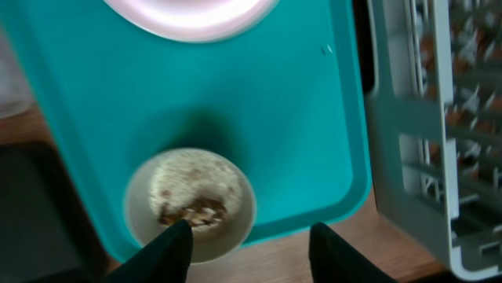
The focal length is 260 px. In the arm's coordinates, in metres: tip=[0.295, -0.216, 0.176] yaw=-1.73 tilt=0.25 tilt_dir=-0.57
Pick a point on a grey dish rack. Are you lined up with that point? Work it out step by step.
Grey dish rack: pixel (434, 117)
Spot straight below the gripper: (234, 134)
Gap right in the picture ≈ 0.145 m
Gap up in the picture ≈ 0.030 m
Picture right, in the arm's axes = (cos(yaw), sin(yaw)) = (cos(-1.73), sin(-1.73)) = (-0.159, -0.987)
Picture up, in the arm's axes = (-sin(yaw), cos(yaw)) = (0.987, -0.159)
Move = gap right * picture right + gap up * picture up = 0.145 * (-0.159, -0.987) + 0.030 * (0.987, -0.159) = (0.007, -0.148) m
Target = tip + move = (0.295, -0.216) + (0.007, -0.148) = (0.302, -0.364) m
Distance to move = sqrt(0.007^2 + (-0.148)^2) = 0.148 m
Lined up (within 0.02 m)? 0.148 >= 0.02, so no
